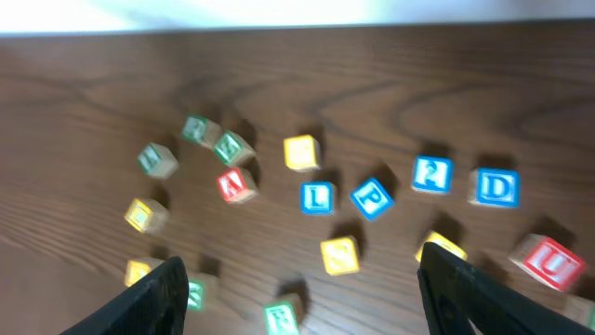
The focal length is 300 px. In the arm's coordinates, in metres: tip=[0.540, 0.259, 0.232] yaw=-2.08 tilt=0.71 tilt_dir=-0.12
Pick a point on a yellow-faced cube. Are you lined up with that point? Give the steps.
Yellow-faced cube: pixel (339, 247)
Spot straight below the gripper: (365, 247)
Gap right in the image: about -0.021 m
Gap up in the image: about 0.000 m
Image right, in the arm's axes = (cos(yaw), sin(yaw)) = (cos(-2.08), sin(-2.08)) = (-0.487, -0.873)
Image up, in the arm's axes = (-sin(yaw), cos(yaw)) = (0.873, -0.487)
Move = gap right * image right + gap up * image up = -0.021 * (-0.487, -0.873) + 0.000 * (0.873, -0.487) = (0.010, 0.018) m
Goal = tip + move = (0.540, 0.259) + (0.010, 0.018) = (0.550, 0.277) m
Distance to move = sqrt(0.010^2 + 0.018^2) = 0.021 m
Lined up (within 0.02 m)? 0.021 >= 0.02, so no
